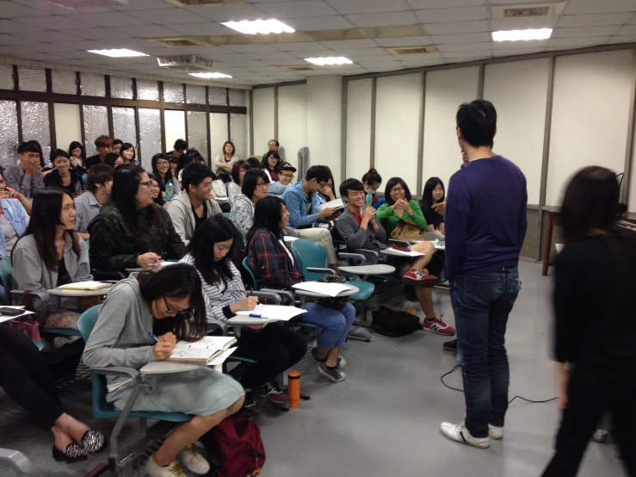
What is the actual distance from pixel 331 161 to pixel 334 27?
4.16 metres

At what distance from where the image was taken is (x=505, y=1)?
14.9 feet

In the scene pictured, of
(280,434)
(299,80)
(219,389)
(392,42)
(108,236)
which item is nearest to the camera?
(219,389)

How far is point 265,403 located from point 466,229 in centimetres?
162

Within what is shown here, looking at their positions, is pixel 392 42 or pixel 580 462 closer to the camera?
pixel 580 462

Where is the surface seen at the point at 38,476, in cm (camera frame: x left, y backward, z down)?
(128, -232, 109)

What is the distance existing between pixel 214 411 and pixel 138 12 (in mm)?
4227

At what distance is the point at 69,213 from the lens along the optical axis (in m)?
2.99

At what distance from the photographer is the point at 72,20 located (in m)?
5.19

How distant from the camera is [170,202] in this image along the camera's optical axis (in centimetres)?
404

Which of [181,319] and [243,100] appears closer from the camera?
[181,319]

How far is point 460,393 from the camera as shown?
325 cm

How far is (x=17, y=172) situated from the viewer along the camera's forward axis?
5.85m

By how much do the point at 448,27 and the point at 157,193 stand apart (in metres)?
3.56

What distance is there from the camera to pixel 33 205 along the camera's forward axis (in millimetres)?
2963

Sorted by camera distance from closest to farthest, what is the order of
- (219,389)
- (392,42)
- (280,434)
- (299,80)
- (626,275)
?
1. (626,275)
2. (219,389)
3. (280,434)
4. (392,42)
5. (299,80)

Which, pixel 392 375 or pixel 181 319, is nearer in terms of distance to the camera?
pixel 181 319

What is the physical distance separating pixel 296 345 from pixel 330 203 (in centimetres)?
247

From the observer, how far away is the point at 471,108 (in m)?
2.32

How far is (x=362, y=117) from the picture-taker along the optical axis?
936 centimetres

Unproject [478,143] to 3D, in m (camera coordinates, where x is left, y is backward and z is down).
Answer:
(-0.74, -2.35, -0.44)

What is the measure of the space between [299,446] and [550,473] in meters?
1.34

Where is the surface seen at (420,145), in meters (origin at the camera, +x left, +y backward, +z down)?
(-1.73, -8.60, -1.57)
